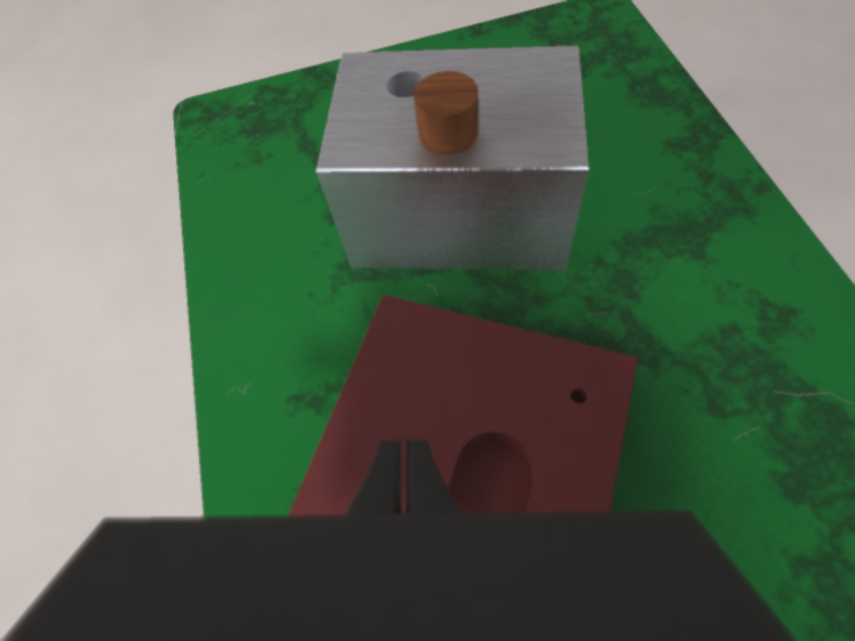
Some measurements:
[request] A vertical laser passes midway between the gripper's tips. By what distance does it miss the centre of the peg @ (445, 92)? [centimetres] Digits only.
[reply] 11.1
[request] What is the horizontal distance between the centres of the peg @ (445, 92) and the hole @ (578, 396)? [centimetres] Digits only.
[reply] 8.8
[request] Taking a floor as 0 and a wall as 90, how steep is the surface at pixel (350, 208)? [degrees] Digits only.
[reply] 90
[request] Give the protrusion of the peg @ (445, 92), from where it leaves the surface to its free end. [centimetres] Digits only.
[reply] 1.6
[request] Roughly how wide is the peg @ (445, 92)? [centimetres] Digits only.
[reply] 2.1
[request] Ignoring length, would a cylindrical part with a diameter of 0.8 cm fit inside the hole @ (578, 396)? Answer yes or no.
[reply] No
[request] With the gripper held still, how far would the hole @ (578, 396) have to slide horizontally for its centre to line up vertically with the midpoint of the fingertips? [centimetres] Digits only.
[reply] 6.1
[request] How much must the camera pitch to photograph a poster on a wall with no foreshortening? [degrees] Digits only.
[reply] 61
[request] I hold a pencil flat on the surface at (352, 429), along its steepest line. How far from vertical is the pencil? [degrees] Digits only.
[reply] 90
